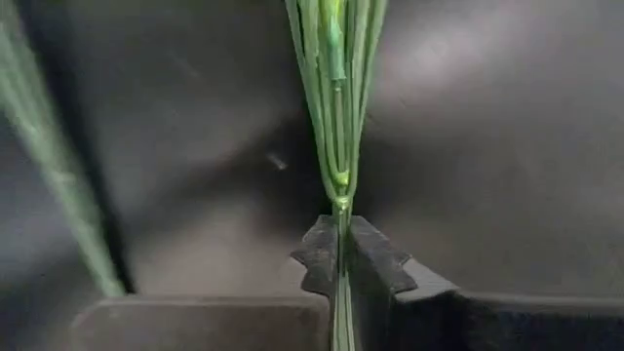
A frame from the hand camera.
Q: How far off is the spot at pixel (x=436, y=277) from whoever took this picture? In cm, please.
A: around 6.5 centimetres
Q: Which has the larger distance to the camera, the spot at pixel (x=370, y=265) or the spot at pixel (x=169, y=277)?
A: the spot at pixel (x=169, y=277)
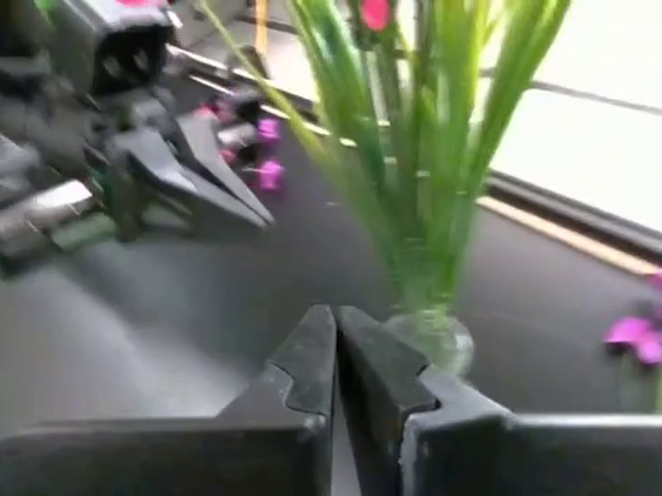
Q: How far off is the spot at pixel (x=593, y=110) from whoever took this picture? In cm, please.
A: around 167.3 centimetres
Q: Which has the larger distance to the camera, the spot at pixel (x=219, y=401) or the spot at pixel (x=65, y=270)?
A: the spot at pixel (x=65, y=270)
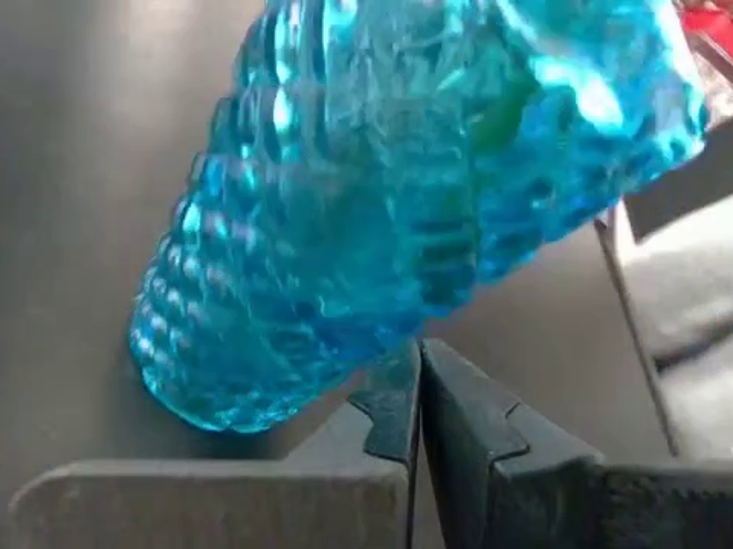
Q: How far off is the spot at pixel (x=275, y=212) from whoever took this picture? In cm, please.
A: around 7.2 centimetres
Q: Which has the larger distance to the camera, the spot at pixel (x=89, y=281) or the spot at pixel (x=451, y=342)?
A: the spot at pixel (x=451, y=342)
